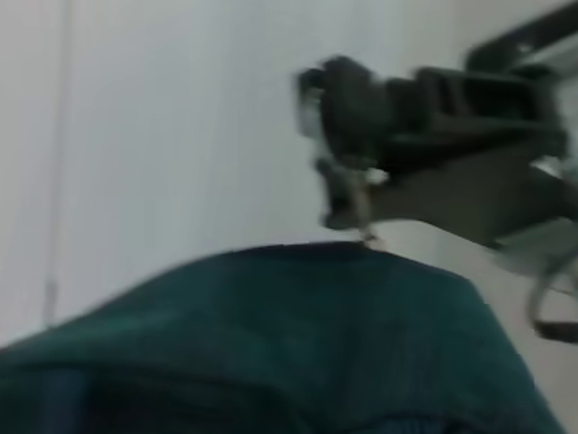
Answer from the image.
Input: I want the one farther from the camera, point (x=97, y=157) or point (x=3, y=386).
Output: point (x=97, y=157)
Input: Point (x=14, y=185) is how far from the camera? Answer in cm. Roughly is fine. Leave out the unit.
Output: 61
Input: Tell me the distance from the viewpoint to point (x=58, y=254). Answer in cm. Roughly is fine. Leave out the unit.
Output: 66
